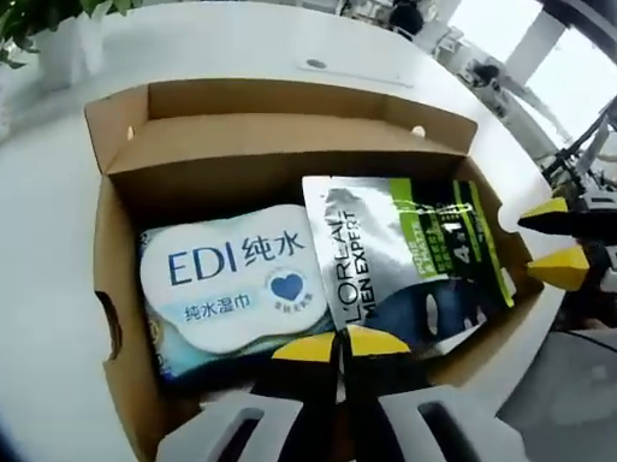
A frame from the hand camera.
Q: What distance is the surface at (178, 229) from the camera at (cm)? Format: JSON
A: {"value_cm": 13.1}
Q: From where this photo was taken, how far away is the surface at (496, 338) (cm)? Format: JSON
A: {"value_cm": 12.9}
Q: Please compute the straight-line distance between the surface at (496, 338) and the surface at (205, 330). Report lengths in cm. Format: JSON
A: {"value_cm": 18.0}
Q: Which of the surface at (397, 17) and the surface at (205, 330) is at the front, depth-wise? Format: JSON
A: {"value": "surface at (205, 330)"}
